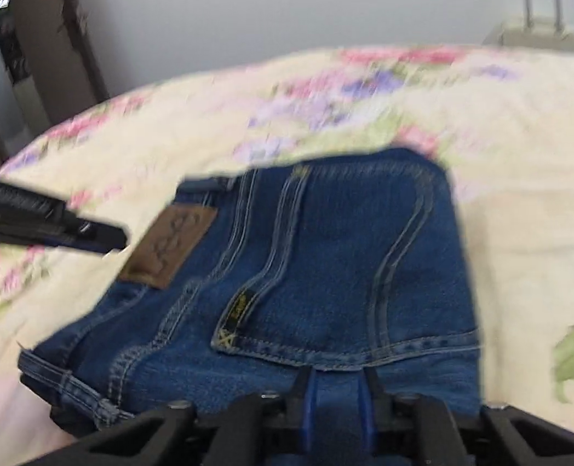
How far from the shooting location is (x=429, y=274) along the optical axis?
20.1cm

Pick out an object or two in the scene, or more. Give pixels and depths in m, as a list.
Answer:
- cream suitcase (540,29): 1.315 m
- floral bedspread (562,158): 0.307 m

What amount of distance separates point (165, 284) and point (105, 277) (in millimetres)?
144

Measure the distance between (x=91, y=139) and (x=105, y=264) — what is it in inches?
21.48

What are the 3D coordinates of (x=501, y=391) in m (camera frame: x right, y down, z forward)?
(0.098, 0.072, 0.159)

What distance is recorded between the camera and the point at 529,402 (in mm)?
149

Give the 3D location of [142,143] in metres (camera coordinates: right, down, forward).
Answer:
(-0.237, -0.150, 0.629)

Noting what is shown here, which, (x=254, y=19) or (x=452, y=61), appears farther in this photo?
(x=254, y=19)

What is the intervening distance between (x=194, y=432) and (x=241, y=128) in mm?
499

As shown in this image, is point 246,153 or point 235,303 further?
point 246,153

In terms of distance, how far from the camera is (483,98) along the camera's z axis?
18.04 inches

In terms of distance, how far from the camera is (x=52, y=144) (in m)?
0.90

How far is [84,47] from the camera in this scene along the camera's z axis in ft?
7.17

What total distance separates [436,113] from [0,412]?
1.726 feet

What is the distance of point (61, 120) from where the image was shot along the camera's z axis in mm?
2664

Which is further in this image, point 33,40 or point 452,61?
point 33,40

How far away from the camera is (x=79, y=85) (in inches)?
93.46

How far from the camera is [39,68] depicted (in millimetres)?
2489
